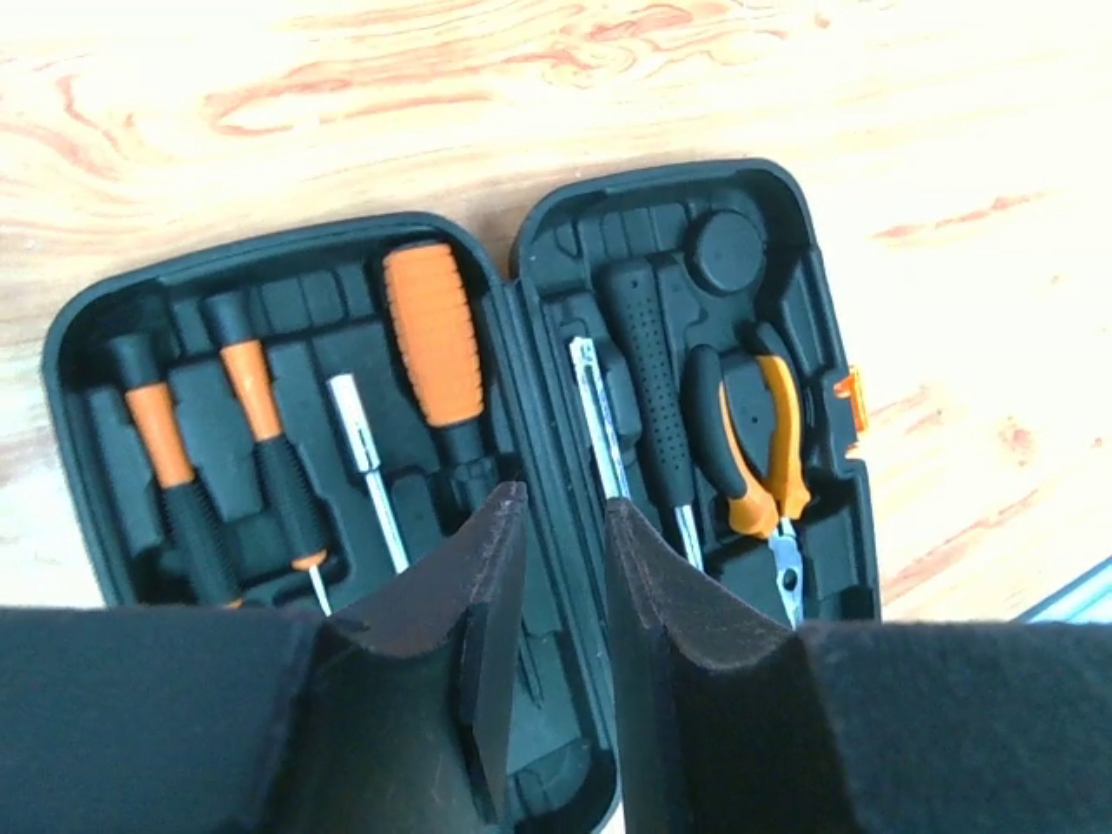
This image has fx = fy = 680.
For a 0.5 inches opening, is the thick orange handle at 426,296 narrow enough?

No.

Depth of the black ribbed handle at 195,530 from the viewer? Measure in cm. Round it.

The black ribbed handle at 195,530 sits about 21 centimetres away.

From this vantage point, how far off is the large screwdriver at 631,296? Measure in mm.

I'd say 276 millimetres.

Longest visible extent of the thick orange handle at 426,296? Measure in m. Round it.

I'd guess 0.06 metres.

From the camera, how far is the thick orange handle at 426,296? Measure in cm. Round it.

Around 23 centimetres.

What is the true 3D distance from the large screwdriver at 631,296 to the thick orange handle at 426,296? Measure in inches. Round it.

~3 inches

